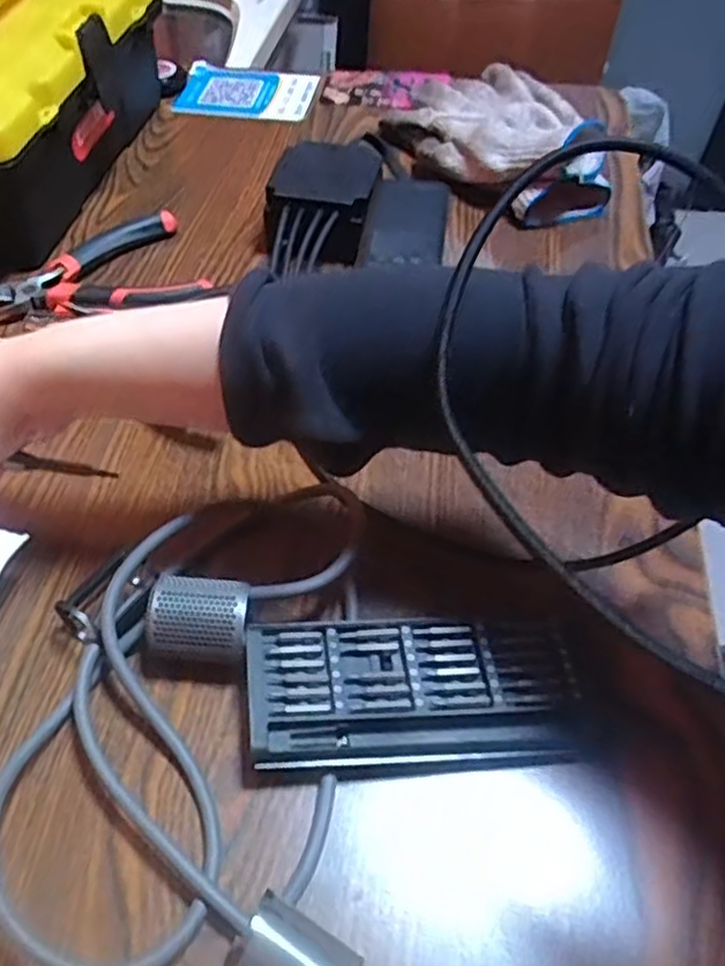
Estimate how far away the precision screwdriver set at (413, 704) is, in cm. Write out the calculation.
Edges: (245, 700), (579, 686)
True span: about 15.0 cm
Apparent span = sqrt((579 - 245)^2 + (700 - 686)^2) = 334 px
Focal length: about 750 px
Distance from the camera = focal length * true span / apparent span = 750 * 15.0 / 334 = 33.7 cm
